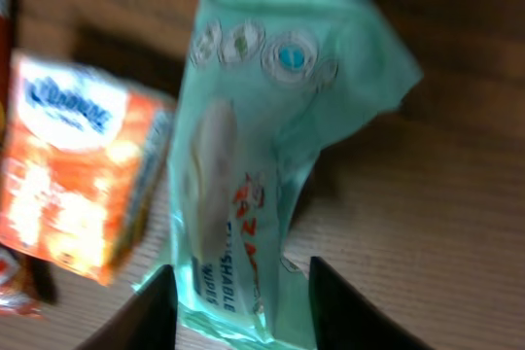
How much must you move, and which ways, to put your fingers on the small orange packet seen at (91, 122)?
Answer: 46 millimeters to the left, then 44 millimeters up, then 27 millimeters forward
